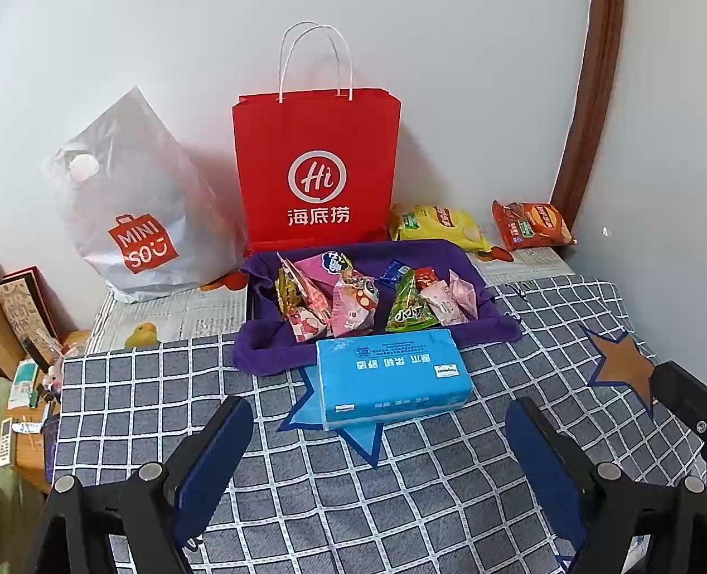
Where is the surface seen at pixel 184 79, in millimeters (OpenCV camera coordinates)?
(-279, -339, 433)

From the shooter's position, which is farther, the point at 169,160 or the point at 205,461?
the point at 169,160

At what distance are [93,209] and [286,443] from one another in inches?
15.58

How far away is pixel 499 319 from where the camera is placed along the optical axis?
1.412ft

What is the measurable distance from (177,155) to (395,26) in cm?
39.8

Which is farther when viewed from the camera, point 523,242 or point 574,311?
point 523,242

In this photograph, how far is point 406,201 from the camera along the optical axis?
66.5 centimetres

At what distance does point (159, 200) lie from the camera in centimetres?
39.4

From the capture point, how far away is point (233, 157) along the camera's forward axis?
1.765 feet

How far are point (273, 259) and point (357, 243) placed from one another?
0.451ft

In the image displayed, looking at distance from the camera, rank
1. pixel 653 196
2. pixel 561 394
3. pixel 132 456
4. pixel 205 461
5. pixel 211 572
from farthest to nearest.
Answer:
pixel 653 196
pixel 561 394
pixel 132 456
pixel 211 572
pixel 205 461

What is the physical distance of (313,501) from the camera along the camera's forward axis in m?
0.278

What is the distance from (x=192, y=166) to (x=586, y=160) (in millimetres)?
789

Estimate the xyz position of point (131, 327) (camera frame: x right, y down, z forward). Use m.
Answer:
(-0.341, 0.057, 0.443)

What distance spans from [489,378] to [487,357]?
35 millimetres

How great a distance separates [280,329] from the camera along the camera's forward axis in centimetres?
44.9

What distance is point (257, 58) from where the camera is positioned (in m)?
0.445

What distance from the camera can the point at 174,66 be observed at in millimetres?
414

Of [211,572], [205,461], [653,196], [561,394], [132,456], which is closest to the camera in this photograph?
[205,461]

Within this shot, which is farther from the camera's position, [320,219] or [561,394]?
[320,219]

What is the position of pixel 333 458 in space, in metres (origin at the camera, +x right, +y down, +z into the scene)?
(-0.022, 0.173, 0.318)

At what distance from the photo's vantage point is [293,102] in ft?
1.306

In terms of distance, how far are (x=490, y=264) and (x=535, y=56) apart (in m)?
0.448
